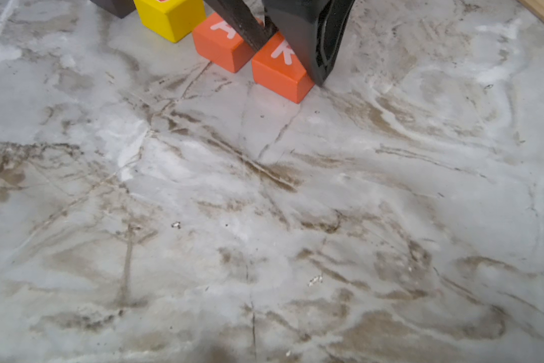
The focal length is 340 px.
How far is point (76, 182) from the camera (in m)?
0.159
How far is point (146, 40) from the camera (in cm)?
20.8
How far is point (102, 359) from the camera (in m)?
0.123
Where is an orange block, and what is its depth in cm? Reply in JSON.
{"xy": [278, 68], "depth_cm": 17.8}
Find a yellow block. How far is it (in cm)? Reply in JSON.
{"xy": [170, 7], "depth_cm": 19.3}
